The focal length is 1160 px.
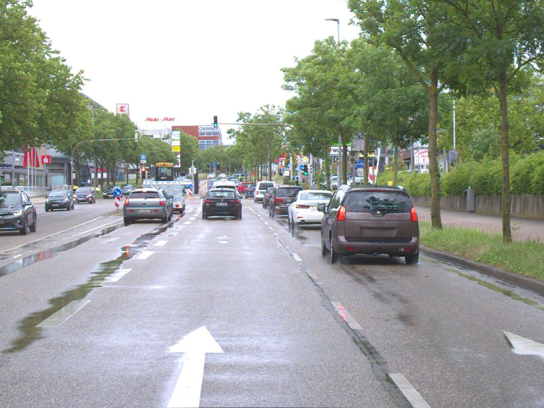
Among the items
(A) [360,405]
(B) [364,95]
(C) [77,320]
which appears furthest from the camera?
(B) [364,95]

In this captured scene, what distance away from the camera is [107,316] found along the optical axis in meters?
13.8

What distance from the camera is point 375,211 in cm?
2312

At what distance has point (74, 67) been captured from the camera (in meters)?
64.6

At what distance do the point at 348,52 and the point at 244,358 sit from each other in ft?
152

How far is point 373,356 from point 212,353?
1500 millimetres

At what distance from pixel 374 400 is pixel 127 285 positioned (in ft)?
33.2

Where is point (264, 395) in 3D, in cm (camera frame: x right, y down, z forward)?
(-5, 141, 864)

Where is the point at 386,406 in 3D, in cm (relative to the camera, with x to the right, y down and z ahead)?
(81, 143, 831)

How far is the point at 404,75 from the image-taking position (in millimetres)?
40881

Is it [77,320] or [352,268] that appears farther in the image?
[352,268]

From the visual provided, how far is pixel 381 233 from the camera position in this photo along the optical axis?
75.6 feet

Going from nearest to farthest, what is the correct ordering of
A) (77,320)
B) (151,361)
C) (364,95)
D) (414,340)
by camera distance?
(151,361) → (414,340) → (77,320) → (364,95)

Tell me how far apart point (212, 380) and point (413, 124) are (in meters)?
31.8

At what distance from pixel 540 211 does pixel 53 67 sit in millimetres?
31511

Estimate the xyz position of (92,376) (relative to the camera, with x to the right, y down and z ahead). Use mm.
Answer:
(-1467, 1399, 9497)

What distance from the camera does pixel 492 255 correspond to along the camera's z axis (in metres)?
23.4

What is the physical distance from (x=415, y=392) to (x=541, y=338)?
12.6 ft

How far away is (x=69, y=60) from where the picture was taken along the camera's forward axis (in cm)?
6422

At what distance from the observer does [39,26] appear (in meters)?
65.7

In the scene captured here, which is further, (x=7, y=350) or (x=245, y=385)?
(x=7, y=350)

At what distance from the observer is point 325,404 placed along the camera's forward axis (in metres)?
8.39

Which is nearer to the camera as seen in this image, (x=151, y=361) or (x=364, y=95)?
(x=151, y=361)
